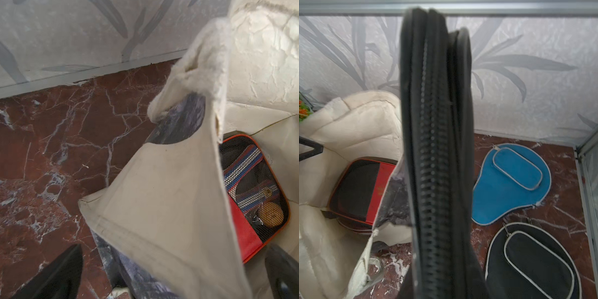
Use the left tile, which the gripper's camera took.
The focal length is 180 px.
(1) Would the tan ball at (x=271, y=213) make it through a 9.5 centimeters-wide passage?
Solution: Yes
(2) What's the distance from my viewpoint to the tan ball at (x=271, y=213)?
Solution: ~31.4 centimeters
